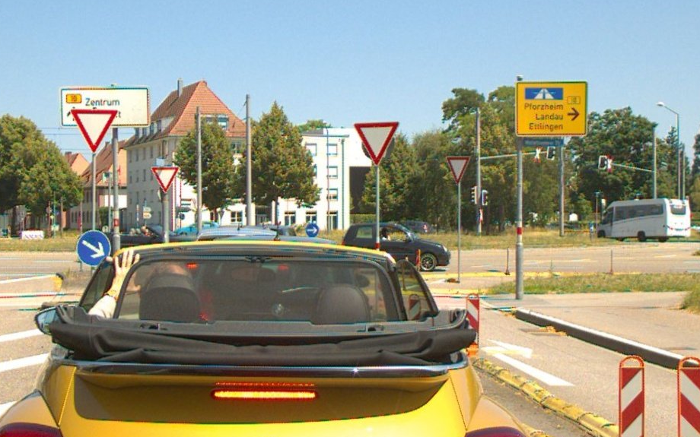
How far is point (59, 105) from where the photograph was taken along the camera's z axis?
24508 mm

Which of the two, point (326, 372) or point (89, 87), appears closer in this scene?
point (326, 372)

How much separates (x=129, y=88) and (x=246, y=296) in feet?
69.6

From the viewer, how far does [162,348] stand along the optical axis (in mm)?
3609

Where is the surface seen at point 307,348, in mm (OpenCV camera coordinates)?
(-129, 370, 3664)

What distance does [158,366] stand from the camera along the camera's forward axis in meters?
3.53

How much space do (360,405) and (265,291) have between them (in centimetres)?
122

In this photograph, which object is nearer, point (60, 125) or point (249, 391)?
point (249, 391)

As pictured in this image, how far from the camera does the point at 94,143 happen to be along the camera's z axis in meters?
21.0

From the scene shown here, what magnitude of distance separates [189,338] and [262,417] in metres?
0.44

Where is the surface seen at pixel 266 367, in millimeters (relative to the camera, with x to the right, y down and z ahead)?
(-242, 411, 3543)

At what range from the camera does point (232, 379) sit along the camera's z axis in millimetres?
3312

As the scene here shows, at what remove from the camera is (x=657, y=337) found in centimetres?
1634

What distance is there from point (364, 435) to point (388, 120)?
1848 cm

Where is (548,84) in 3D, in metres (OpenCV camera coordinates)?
(4.15, -2.67, 26.08)

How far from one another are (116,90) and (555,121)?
918 cm

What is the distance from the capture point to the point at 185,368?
3.56 meters

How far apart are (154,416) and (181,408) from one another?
0.26ft

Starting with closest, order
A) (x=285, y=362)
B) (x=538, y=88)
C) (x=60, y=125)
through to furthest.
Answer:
(x=285, y=362), (x=60, y=125), (x=538, y=88)

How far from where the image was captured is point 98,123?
21.1 m

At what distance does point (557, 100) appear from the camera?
85.6 feet

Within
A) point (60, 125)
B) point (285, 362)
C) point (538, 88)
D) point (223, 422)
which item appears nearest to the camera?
point (223, 422)
